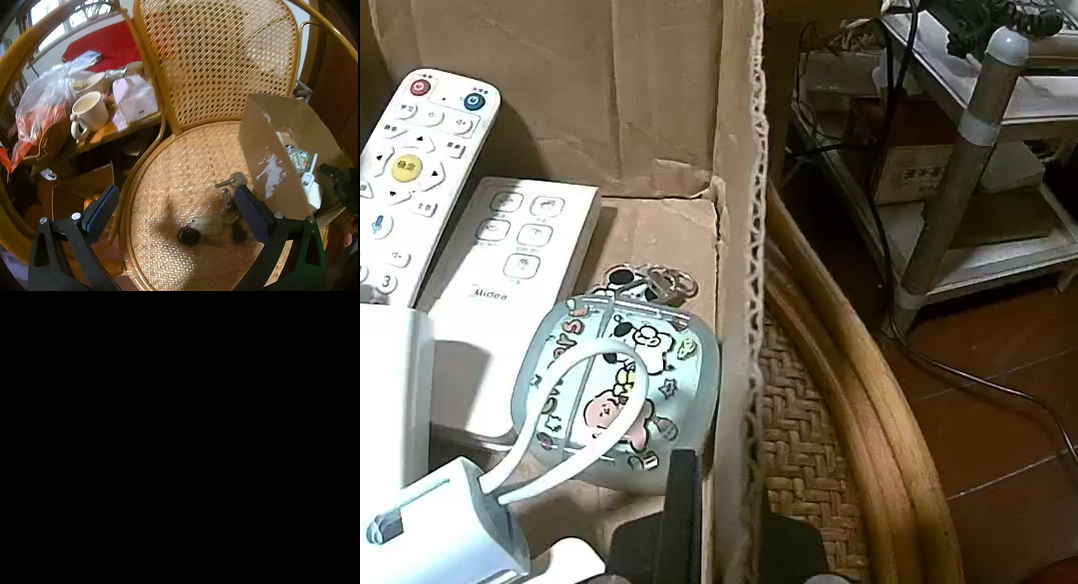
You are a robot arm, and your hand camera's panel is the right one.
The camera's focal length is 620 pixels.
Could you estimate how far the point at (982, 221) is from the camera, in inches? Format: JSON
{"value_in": 30.6}
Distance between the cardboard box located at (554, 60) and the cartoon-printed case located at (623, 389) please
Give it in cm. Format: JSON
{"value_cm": 12.5}
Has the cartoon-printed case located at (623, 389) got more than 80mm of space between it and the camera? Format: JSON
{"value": true}
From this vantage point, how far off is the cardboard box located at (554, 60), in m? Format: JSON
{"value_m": 0.211}
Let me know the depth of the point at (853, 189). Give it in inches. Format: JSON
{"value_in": 31.1}
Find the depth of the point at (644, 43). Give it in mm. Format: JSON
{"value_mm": 205}
